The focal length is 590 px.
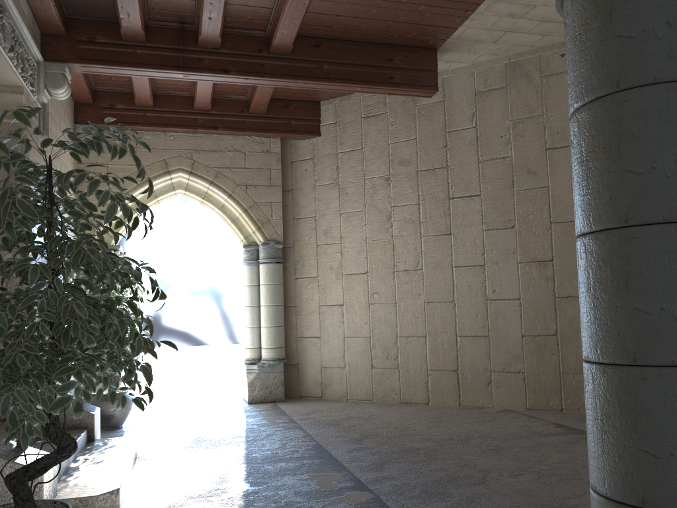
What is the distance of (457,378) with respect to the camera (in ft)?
18.8

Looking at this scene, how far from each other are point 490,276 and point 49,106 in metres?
4.13

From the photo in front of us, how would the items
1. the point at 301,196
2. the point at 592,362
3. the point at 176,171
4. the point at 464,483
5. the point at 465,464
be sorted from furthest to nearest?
the point at 301,196 → the point at 176,171 → the point at 465,464 → the point at 464,483 → the point at 592,362

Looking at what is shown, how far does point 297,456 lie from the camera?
388cm

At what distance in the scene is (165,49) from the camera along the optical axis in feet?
15.5

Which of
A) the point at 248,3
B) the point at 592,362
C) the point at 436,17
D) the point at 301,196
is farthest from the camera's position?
the point at 301,196

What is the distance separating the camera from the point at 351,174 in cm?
637

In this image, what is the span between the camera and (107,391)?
5.17 metres

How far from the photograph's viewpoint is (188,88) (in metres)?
6.10

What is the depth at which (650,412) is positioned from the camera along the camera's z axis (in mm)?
953

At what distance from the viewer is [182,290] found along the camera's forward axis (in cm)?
802

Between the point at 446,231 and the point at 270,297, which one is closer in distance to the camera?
the point at 446,231

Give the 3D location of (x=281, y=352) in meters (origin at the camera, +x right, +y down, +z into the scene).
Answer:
(-0.63, 0.78, 6.43)

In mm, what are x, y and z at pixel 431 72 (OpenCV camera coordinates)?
(847, -1904, 5342)

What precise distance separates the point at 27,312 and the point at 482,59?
16.6 ft

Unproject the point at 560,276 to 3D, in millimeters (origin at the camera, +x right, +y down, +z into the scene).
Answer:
(2000, -40, 5282)

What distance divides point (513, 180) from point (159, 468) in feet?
12.9

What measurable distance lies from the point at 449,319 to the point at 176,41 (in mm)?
3502

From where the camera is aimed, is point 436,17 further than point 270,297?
No

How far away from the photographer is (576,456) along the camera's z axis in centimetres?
365

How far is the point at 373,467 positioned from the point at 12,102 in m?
3.40

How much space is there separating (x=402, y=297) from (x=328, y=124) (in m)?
2.14

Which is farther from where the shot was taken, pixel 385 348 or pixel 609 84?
pixel 385 348
